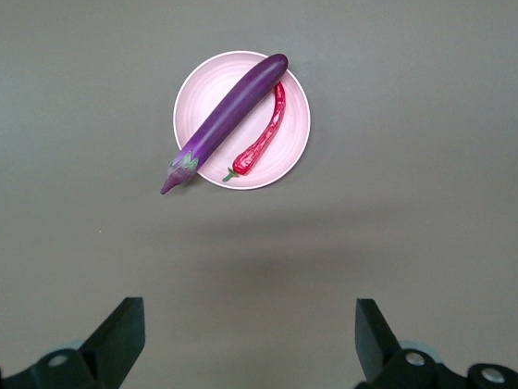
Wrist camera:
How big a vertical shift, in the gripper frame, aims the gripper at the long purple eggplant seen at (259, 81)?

up by 15.2 centimeters

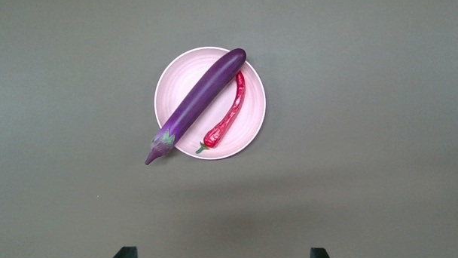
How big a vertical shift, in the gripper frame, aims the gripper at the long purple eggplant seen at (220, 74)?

up by 14.6 centimeters

